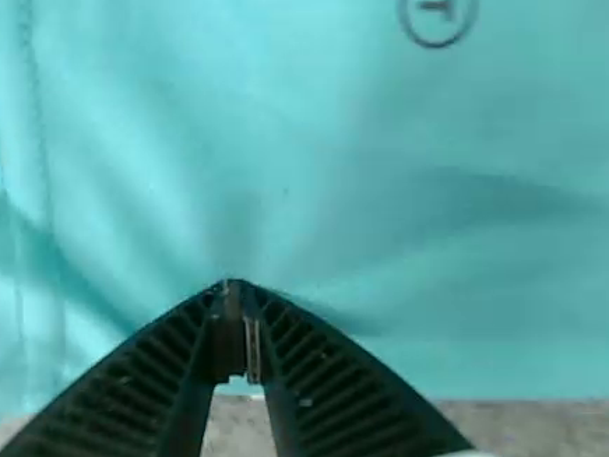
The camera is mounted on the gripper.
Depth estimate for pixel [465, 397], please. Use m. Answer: 0.132m.
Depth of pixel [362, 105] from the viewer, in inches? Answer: 4.2in.
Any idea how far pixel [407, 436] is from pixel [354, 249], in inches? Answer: 1.6in.
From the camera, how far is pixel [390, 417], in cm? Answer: 9.0cm.
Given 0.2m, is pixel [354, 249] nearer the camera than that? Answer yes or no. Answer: Yes.
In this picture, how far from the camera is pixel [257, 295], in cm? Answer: 11.8cm.
